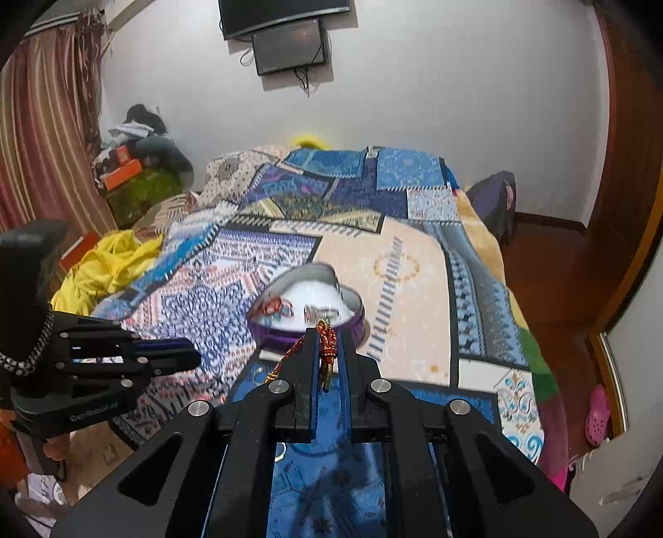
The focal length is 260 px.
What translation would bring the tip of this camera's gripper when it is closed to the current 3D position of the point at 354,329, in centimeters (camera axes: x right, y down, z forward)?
(2.4, 0.7, 7.1)

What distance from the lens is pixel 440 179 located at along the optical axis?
2.011 ft

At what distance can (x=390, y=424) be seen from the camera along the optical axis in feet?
0.205

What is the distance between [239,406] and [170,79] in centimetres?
203.4

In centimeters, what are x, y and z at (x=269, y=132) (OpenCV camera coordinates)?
(-32.6, -86.7, 137.0)

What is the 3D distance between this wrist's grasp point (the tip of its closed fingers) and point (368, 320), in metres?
0.111

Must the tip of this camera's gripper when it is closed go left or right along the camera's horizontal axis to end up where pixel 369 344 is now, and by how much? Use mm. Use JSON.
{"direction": "right", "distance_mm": 38}

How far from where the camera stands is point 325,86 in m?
1.131

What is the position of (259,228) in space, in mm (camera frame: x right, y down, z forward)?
(-98, -70, 383)

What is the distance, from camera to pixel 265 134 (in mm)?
1383

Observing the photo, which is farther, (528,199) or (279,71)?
(528,199)

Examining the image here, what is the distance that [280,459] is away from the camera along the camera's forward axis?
141mm

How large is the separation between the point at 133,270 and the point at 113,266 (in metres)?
0.107

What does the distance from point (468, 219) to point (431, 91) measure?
3.334ft

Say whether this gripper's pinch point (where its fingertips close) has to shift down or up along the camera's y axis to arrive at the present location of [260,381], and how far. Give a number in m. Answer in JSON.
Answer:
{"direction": "down", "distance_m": 0.054}

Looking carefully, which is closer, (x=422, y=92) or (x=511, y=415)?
(x=511, y=415)

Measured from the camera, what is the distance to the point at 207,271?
13.08 inches

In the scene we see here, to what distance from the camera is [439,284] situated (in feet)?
0.829

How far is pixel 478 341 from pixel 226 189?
65.5 cm

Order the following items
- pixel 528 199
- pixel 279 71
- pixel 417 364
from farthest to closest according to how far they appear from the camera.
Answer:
pixel 528 199 → pixel 279 71 → pixel 417 364

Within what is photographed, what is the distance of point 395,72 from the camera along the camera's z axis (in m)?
1.001

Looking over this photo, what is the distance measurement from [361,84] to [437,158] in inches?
32.24

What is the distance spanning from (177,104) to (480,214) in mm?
2036

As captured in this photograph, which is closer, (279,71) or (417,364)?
(417,364)

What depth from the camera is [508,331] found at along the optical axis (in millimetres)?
199

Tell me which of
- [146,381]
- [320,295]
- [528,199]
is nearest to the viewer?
[146,381]

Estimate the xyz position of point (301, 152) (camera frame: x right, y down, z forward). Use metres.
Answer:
(-0.072, -0.416, 0.810)
